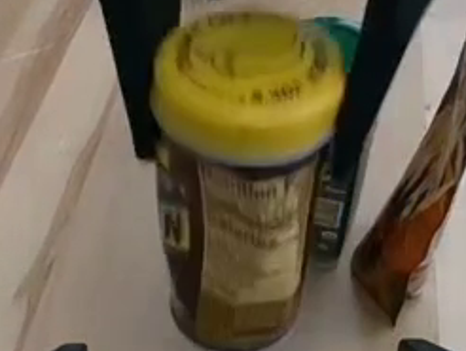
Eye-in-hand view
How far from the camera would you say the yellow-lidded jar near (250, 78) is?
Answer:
Estimated at 14.6 cm.
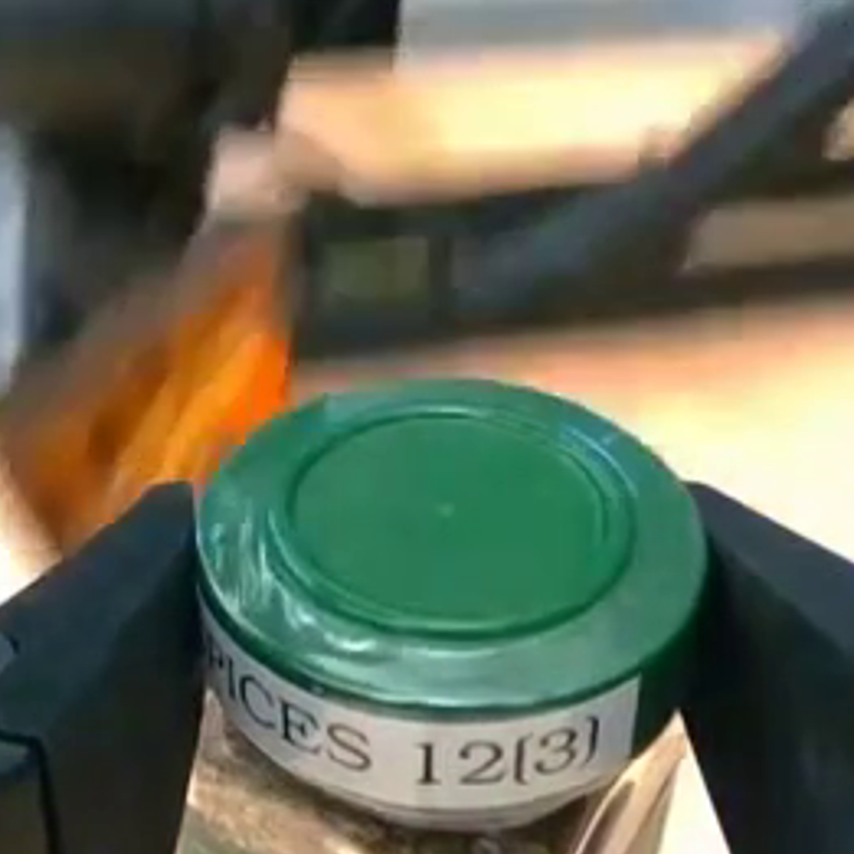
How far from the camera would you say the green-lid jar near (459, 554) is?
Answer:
Estimated at 8.4 cm.
